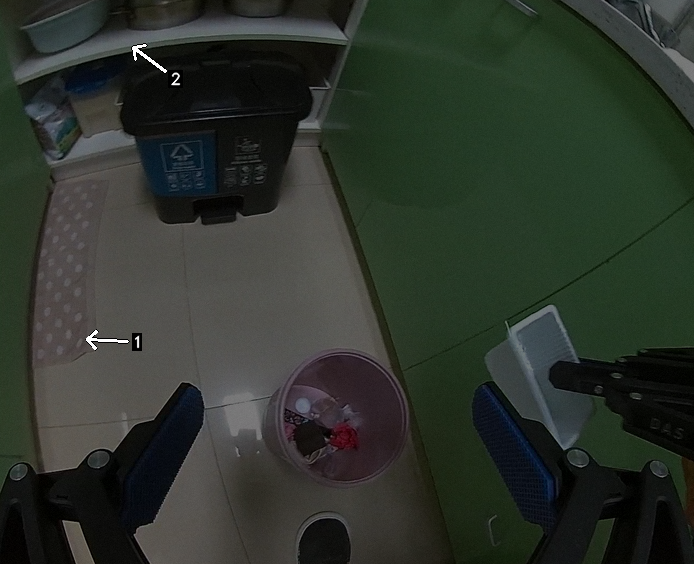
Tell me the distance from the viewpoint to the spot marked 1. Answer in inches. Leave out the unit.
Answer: 24.4
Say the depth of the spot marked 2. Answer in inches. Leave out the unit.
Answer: 21.1
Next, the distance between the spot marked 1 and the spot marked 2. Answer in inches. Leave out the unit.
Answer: 28.9
